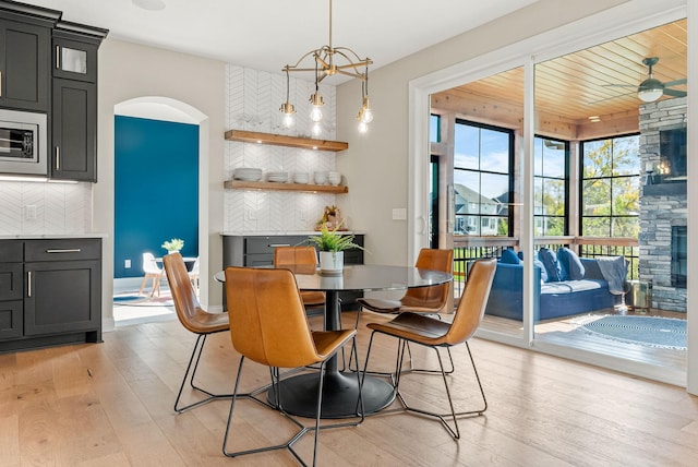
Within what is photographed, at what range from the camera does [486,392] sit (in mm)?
2848

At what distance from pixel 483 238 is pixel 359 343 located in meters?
1.46

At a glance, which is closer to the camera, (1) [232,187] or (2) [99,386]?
(2) [99,386]

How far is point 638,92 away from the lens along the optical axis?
325 cm

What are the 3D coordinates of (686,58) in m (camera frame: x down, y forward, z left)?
(-1.08, 2.98, -2.08)

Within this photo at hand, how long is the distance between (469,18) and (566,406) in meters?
3.13

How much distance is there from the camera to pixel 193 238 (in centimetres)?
830

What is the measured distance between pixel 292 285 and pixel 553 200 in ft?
8.81

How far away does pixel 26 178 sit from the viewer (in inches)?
159

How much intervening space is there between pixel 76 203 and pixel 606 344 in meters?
4.58

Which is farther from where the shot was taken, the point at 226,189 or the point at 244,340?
the point at 226,189

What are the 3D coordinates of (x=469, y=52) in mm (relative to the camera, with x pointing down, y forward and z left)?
(-1623, 4344, -1084)

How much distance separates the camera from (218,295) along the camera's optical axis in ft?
17.1

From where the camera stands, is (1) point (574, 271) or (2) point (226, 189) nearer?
(1) point (574, 271)

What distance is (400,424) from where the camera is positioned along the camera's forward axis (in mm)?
2363

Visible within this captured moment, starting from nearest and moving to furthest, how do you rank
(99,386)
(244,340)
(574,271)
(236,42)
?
(244,340), (99,386), (574,271), (236,42)

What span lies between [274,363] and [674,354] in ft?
8.60

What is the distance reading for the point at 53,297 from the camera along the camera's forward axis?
3840 mm

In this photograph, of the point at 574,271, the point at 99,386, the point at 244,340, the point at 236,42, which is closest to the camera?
the point at 244,340

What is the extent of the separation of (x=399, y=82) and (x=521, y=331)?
280cm

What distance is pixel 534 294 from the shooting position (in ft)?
12.8

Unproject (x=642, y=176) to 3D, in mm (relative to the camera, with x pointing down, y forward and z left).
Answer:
(-385, 3246, -1975)

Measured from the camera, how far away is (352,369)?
330 cm
